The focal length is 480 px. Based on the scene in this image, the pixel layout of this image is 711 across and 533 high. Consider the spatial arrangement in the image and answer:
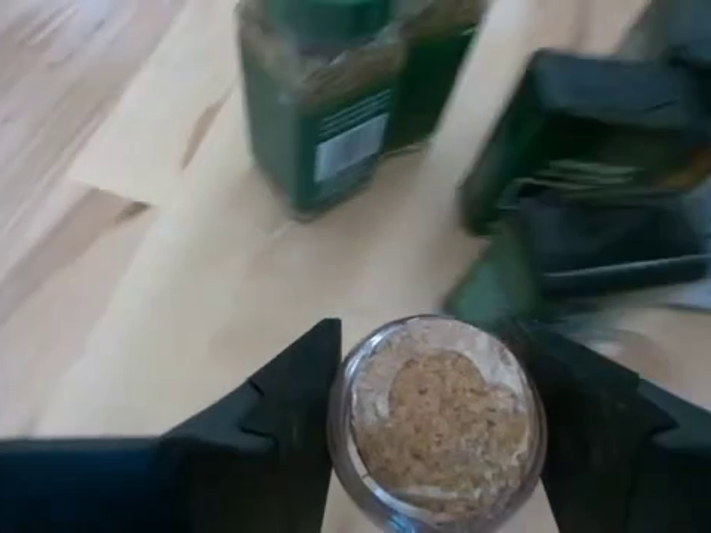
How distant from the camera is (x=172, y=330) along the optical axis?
187 millimetres

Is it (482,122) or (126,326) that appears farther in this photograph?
(482,122)

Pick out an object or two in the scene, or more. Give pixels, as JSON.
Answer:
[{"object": "round glass wall", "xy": [347, 422]}]

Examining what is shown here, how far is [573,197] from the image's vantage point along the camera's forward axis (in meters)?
0.13

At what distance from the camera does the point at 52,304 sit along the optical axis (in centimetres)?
18.7

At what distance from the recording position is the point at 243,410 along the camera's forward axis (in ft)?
0.22

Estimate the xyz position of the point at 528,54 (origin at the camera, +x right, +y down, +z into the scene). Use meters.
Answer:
(0.101, -0.125, 0.276)

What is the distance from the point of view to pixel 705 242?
0.13 m

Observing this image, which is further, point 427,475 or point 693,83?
point 693,83

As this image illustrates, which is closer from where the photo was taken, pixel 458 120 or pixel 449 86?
pixel 449 86

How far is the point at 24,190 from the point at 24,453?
20.9 cm

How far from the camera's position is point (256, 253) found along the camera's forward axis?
0.20 m

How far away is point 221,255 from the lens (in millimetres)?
202

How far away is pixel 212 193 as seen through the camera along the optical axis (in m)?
0.21

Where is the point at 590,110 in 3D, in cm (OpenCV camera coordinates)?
(7.4, -5.0, 14.8)

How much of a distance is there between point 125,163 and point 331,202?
0.09m
